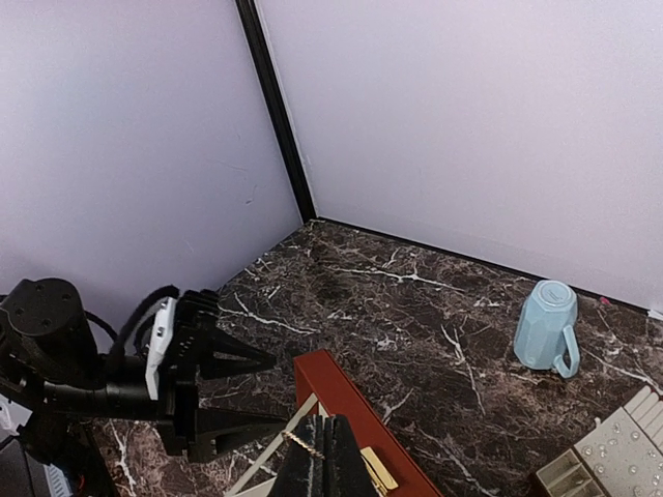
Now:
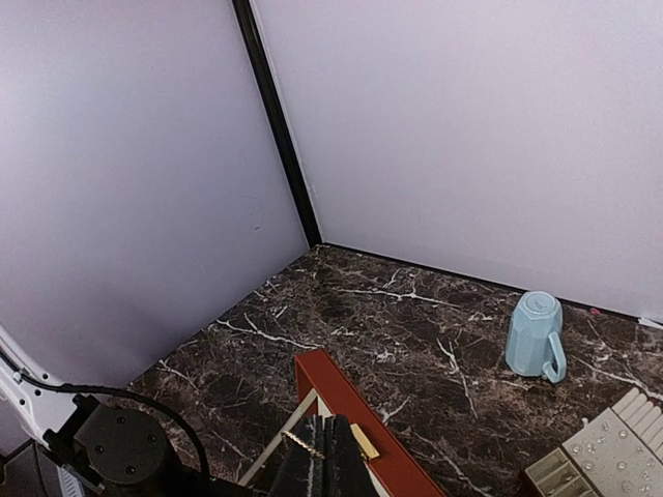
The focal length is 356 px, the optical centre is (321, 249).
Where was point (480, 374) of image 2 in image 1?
[487, 365]
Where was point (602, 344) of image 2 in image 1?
[612, 336]
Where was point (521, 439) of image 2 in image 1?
[531, 438]
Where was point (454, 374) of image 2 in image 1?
[460, 365]
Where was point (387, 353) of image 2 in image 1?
[389, 340]
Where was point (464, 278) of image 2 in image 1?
[468, 259]
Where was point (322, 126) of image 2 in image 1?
[319, 95]
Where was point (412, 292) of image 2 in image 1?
[414, 273]
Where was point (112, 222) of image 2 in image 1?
[93, 198]
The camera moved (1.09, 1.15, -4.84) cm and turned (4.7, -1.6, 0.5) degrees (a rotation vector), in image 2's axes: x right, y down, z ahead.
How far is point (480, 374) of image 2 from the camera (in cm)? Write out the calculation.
Same point in image 1: (487, 365)
Lens distortion: too large to triangulate
Depth by eye ≈ 47.4 cm
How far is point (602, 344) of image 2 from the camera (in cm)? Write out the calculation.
Same point in image 1: (612, 336)
Lens distortion: too large to triangulate
Depth by eye ≈ 42.7 cm
